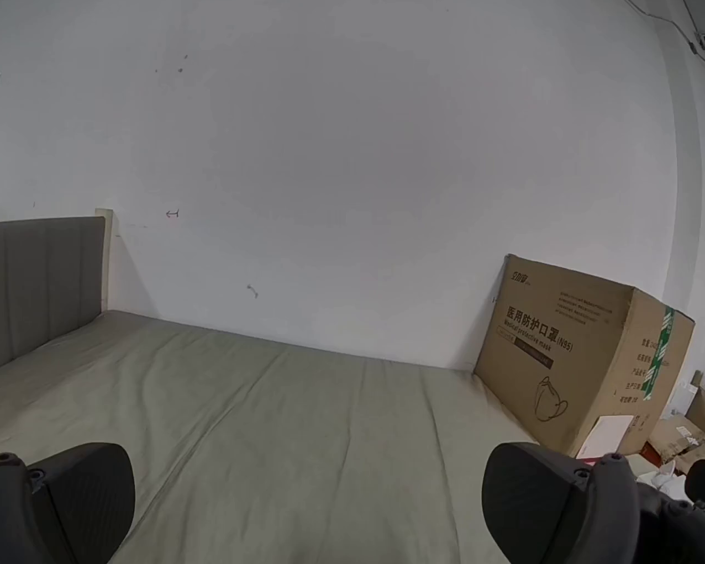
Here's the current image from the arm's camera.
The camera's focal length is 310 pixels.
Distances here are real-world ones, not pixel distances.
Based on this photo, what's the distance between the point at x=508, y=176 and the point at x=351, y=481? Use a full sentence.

The estimated distance from the point at x=351, y=481 to the point at x=508, y=176 is 1.163 meters.

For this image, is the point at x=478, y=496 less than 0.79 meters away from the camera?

Yes

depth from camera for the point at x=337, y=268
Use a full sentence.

Looking through the camera, the point at x=337, y=268 is about 1.084 meters away.

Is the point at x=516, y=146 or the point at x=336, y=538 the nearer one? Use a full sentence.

Looking at the point at x=516, y=146 and the point at x=336, y=538, what sits nearer the lens is the point at x=336, y=538.

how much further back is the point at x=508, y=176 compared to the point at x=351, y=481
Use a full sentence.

In this image, the point at x=508, y=176 is behind the point at x=351, y=481 by roughly 0.618 meters.

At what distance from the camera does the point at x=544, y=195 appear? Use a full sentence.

In camera coordinates, the point at x=544, y=195 has a depth of 1.144 meters.

